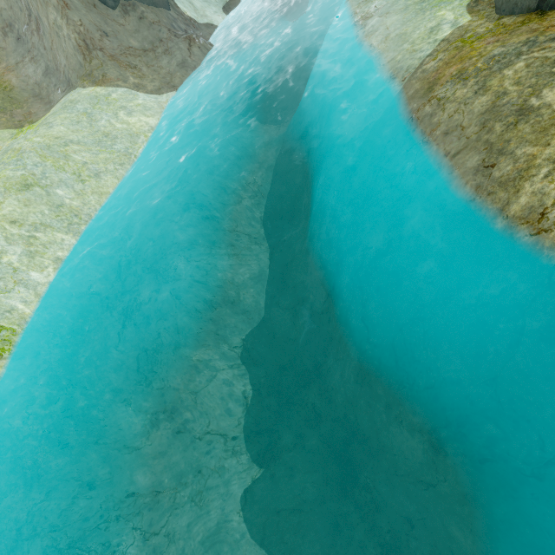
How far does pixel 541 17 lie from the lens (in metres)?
7.21

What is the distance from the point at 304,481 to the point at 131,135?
2162cm

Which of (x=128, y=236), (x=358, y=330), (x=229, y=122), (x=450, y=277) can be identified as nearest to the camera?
(x=450, y=277)

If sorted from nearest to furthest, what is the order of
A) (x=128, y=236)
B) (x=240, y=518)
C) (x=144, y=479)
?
(x=240, y=518)
(x=144, y=479)
(x=128, y=236)

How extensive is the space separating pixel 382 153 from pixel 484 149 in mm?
3334

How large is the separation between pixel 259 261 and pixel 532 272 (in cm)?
1215

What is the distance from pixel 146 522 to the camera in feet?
33.5

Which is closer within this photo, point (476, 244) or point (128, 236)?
point (476, 244)

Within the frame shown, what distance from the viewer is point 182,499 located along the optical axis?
10.7 meters

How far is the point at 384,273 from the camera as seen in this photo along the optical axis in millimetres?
8352

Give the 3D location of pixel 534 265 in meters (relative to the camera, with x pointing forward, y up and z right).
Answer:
(5.41, 0.23, 5.02)

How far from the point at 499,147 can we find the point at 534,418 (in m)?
5.82

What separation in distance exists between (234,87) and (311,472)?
27295 millimetres

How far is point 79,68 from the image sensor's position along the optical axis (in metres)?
20.7

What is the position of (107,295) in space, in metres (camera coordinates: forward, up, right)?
(13.87, -0.89, -8.47)

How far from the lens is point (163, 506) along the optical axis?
10586 millimetres

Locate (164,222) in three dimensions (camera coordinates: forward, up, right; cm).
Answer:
(1554, 308, -634)

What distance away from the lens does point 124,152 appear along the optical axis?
1703 centimetres

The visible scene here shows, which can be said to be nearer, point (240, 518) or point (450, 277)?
point (450, 277)

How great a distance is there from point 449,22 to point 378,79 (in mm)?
2589

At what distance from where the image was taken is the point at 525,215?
17.9 ft

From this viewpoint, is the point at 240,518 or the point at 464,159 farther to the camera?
the point at 240,518

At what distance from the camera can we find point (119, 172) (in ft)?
53.9
